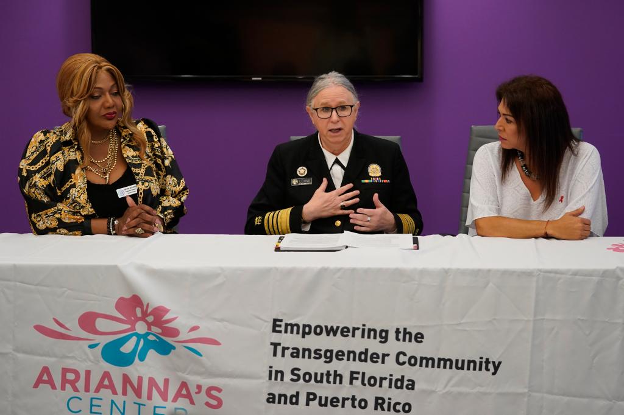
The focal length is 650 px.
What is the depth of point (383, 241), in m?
2.06
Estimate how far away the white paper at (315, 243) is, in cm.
204.5
